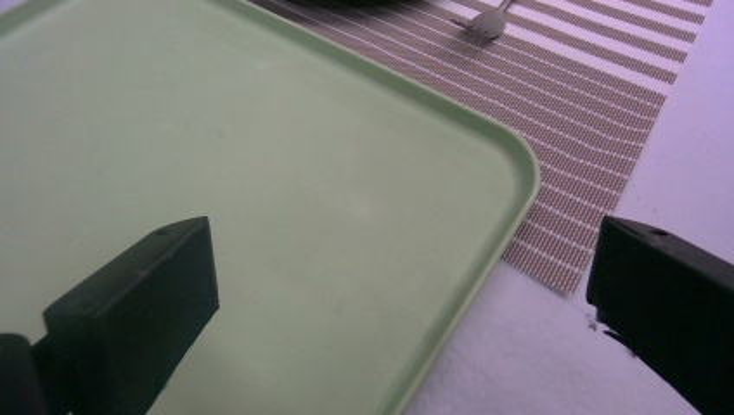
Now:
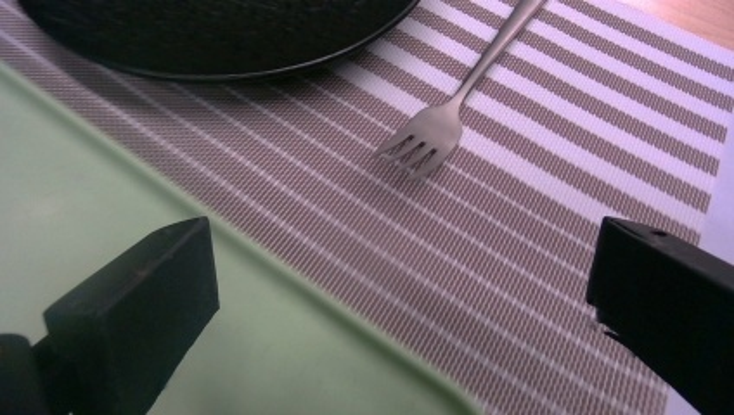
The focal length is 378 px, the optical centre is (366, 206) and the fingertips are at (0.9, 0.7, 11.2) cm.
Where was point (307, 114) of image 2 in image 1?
[402, 19]
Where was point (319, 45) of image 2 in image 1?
out of view
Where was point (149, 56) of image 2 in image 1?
out of view
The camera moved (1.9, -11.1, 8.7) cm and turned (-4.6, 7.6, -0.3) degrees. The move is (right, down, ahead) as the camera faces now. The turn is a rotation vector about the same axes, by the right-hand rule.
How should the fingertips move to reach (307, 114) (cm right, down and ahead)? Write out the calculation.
In image 1: (402, 19)
Lens distortion: small
Corrected for the turn = (402, 19) rotated by (4.6, -7.6, 0.3) degrees = (353, -20)
Shift in y = -20 - 114 = -134 px
Pixels from centre = -20 - 206 = -226 px
Depth = (focal length * move down - pixels from centre * move ahead) / shift = (378 * (-11.1) - (-226) * 8.7) / (-134) = (-4195.8 - (-1966.2)) / (-134) = -2229.6 / (-134) = 16.6 cm
Right of the camera = (x - centre x) * depth / focal length = (307 - 366) * 16.6 / 378 = -2.6 cm
Down from the camera = (y - centre y) * depth / focal length = (114 - 206) * 16.6 / 378 = -4.0 cm
Offset = (right, down, depth) - fingertips = (-2.6, -4.0, 16.6) - (0.9, 0.7, 11.2) = (-3.5, -4.7, 5.4) cm
Between the fingers? no
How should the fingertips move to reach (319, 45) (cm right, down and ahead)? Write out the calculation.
In image 1: out of view, so can't triangulate
Depth ≈ 16.3 cm
Right of the camera = (x - centre x) * depth / focal length = (319 - 366) * 16.3 / 378 = -2.0 cm
Down from the camera = (y - centre y) * depth / focal length = (45 - 206) * 16.3 / 378 = -6.9 cm
Offset = (right, down, depth) - fingertips = (-2.0, -6.9, 16.3) - (0.9, 0.7, 11.2) = (-2.9, -7.6, 5.1) cm
Between the fingers? no
